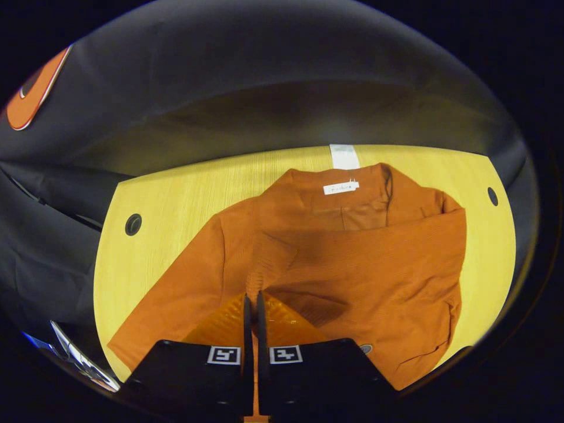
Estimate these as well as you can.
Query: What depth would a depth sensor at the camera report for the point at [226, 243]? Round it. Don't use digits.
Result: Twenty-five centimetres.
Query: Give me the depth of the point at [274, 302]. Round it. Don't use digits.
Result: Thirteen centimetres.
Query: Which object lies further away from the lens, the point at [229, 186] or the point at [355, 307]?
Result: The point at [229, 186].
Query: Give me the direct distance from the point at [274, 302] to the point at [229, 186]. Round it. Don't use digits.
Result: Twenty-five centimetres.
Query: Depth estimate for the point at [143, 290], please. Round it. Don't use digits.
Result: Twenty-four centimetres.
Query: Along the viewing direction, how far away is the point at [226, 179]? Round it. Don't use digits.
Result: Thirty-three centimetres.
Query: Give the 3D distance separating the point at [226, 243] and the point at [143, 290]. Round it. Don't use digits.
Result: Twenty centimetres.
